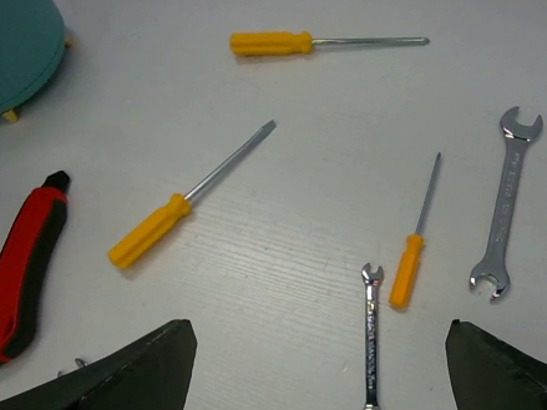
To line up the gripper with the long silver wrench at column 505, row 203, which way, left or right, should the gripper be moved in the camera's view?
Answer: right
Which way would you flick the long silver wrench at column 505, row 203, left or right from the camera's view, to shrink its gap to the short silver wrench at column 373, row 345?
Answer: left
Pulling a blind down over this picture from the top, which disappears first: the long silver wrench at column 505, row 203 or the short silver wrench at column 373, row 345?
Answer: the long silver wrench
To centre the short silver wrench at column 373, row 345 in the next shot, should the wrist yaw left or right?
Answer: right
